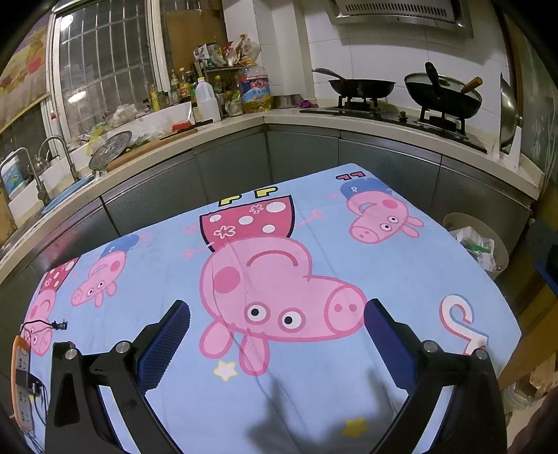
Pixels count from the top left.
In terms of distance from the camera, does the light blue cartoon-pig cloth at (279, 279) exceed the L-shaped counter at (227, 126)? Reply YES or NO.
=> NO
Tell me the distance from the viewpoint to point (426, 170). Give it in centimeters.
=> 52.0 centimeters
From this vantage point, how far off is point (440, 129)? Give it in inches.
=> 20.4 inches
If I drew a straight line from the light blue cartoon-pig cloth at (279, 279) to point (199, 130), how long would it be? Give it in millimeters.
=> 764 millimeters
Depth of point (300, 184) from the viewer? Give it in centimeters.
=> 50.3 centimeters
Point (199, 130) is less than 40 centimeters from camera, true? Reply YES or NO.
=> NO
